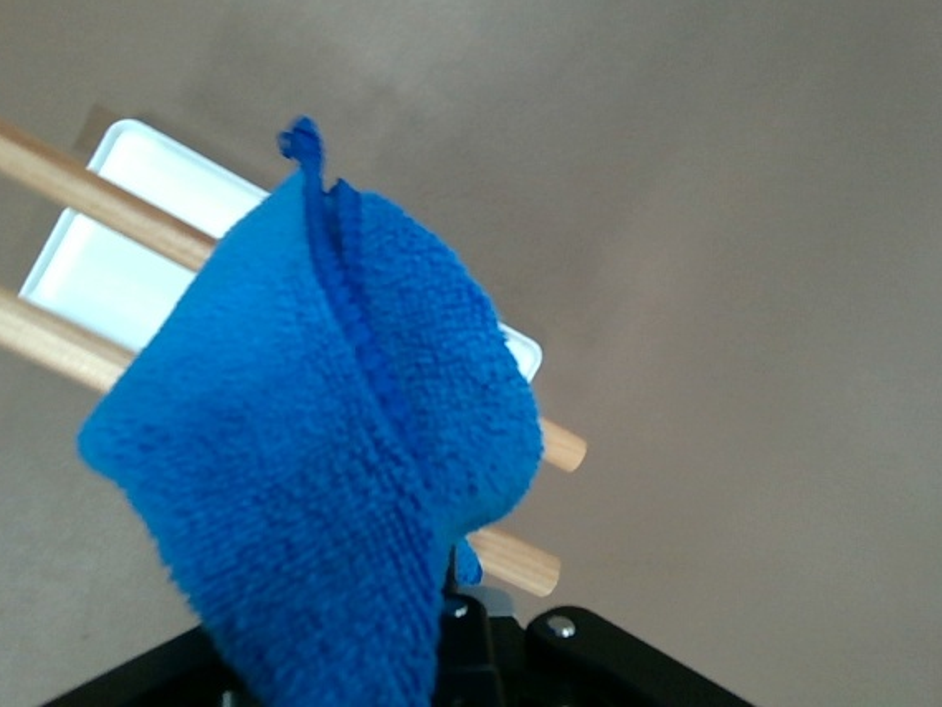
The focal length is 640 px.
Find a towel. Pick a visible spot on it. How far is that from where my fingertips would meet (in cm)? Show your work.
Where the fingertips would meet: at (419, 559), depth ≈ 16.4 cm
Towel: at (314, 443), depth ≈ 9.8 cm
Forward = object depth - fingertip depth = 9.8 - 16.4 = -6.6 cm
Right of the fingertips ≈ -1.2 cm
Down from the fingertips ≈ -4.3 cm
Distance = √(forward² + right² + down²) = √((-6.6)² + (-1.2)² + (-4.3)²) = 8.0 cm
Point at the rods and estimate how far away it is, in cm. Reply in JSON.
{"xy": [76, 192], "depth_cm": 20.4}
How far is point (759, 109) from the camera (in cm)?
35.6
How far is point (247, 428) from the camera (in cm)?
9.8
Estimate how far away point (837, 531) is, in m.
0.395
